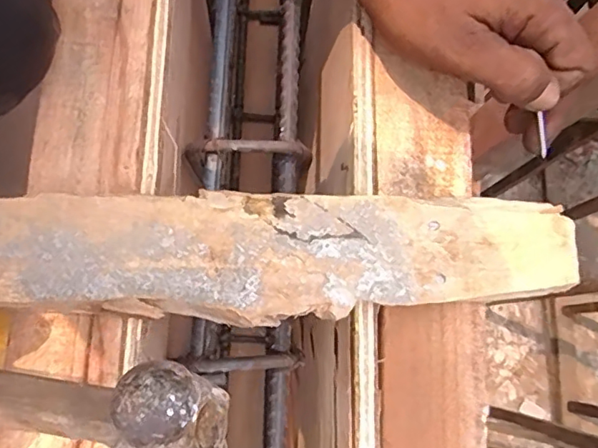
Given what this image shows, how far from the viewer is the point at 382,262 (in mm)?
283

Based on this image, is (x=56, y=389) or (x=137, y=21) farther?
(x=137, y=21)

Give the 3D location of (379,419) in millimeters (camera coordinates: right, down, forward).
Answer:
(42, 102, 287)

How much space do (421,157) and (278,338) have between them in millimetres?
140

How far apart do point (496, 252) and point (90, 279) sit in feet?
0.683

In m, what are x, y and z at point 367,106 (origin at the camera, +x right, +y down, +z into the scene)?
(0.039, -0.068, 0.320)

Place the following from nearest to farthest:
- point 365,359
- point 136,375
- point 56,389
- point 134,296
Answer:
1. point 136,375
2. point 56,389
3. point 134,296
4. point 365,359

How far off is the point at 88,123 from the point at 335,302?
0.550ft

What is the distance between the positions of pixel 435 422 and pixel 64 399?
18.8cm

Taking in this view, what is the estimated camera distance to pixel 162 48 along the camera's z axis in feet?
1.029

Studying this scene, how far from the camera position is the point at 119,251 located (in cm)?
26.8

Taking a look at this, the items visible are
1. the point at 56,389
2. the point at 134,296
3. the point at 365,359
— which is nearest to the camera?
the point at 56,389

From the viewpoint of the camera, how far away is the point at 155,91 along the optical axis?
0.309 metres

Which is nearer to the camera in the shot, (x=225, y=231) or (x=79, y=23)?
(x=225, y=231)

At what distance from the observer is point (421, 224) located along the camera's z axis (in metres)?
0.290

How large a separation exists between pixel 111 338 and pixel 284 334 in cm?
11.0

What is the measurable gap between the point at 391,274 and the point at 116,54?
0.197 metres

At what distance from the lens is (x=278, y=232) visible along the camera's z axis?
280mm

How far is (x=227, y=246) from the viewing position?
275 mm

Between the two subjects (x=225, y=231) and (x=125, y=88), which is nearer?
(x=225, y=231)

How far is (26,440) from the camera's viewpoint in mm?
262

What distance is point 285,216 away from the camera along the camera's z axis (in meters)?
0.282

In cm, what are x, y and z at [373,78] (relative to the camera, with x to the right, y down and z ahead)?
(4.4, -8.6, 32.6)
